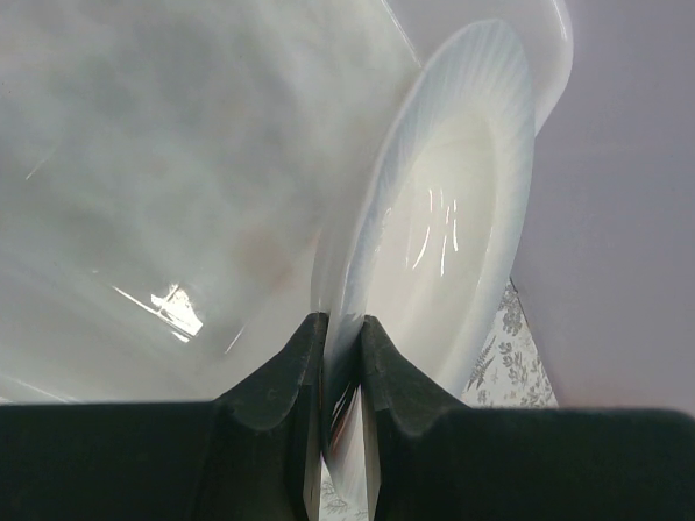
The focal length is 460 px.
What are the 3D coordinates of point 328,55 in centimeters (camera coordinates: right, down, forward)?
(-1.5, -16.3, 36.6)

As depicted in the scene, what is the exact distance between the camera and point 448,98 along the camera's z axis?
141 millimetres

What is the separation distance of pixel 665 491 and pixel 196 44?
1.114ft

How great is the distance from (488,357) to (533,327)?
0.10 metres

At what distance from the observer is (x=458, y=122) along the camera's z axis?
158 mm

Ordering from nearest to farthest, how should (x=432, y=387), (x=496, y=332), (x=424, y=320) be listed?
1. (x=432, y=387)
2. (x=424, y=320)
3. (x=496, y=332)

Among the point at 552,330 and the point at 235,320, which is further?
the point at 552,330

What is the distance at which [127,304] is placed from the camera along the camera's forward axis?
0.995 feet

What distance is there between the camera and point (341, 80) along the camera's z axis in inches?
14.85

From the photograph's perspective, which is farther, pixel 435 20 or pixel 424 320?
pixel 435 20

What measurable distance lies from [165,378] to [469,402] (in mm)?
380

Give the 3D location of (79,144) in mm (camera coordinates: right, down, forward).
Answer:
(-161, -70, 273)

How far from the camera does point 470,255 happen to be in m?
0.23

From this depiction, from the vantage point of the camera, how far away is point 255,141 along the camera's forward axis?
0.34 m

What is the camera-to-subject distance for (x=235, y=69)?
1.058ft

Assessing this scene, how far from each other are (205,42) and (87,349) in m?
0.22

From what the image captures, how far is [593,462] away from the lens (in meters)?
0.03

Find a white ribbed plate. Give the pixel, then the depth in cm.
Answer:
[449, 220], 21.7 cm
